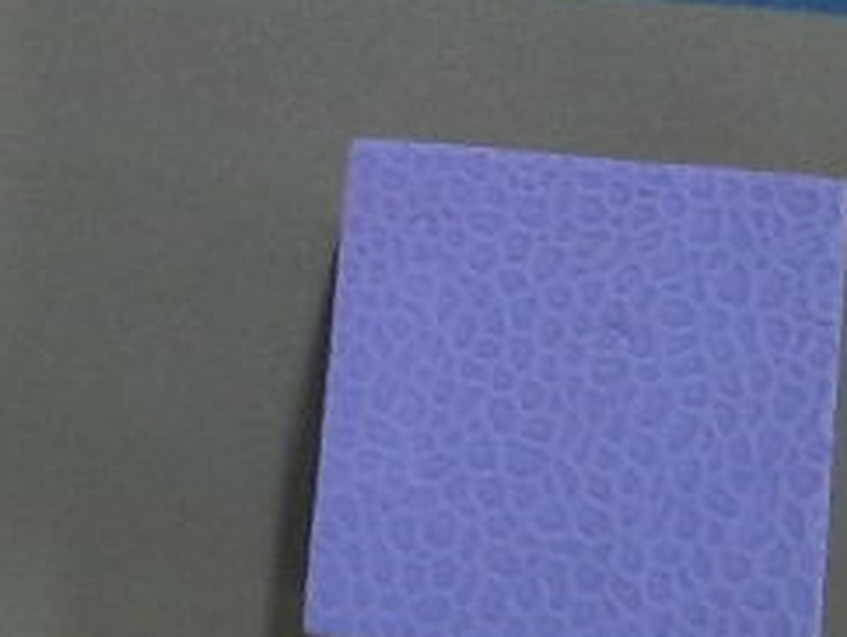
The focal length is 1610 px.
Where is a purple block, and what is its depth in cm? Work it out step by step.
Pixel: (582, 351)
Edge pixels: (328, 389), (830, 432)
Size in the image = √((830 - 328)² + (432 - 389)²) = 504 px
Real size ≈ 6.0 cm
Depth = focal length × real size / size in the image = 1610 × 6.0 / 504 = 19.2 cm
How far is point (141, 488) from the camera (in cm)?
25.7
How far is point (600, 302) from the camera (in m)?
0.194
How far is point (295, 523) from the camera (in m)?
0.255
